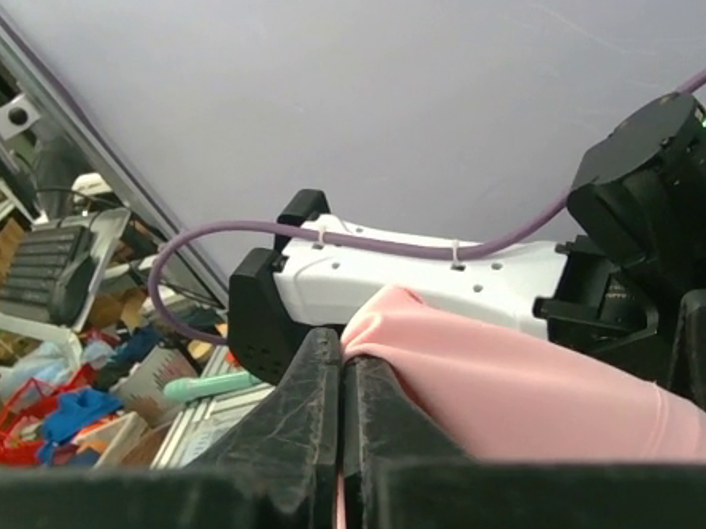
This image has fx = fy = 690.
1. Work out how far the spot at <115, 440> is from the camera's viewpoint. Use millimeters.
approx. 1501 millimetres
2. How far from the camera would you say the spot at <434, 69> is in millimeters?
approx. 738 millimetres
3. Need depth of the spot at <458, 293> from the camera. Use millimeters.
approx. 391 millimetres
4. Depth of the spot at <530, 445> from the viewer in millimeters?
approx. 144 millimetres
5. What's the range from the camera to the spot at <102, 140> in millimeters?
approx. 904 millimetres
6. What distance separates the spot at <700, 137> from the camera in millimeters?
approx. 282 millimetres
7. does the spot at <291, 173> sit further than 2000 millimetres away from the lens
no
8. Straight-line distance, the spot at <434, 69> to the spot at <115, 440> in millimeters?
approx. 1141 millimetres
